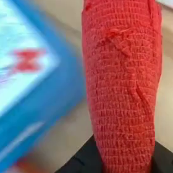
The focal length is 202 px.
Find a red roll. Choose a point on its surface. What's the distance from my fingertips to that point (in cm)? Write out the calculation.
Where the fingertips would meet: pixel (124, 143), depth ≈ 10.9 cm
Red roll: pixel (121, 90), depth ≈ 7.5 cm
Forward = object depth − fingertip depth = 7.5 − 10.9 = -3.4 cm
Right of the fingertips ≈ -0.4 cm
Down from the fingertips ≈ -2.5 cm
Distance = √(forward² + right² + down²) = √((-3.4)² + (-0.4)² + (-2.5)²) = 4.2 cm
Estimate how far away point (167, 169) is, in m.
0.065
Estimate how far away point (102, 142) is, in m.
0.077
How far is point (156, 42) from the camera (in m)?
0.082
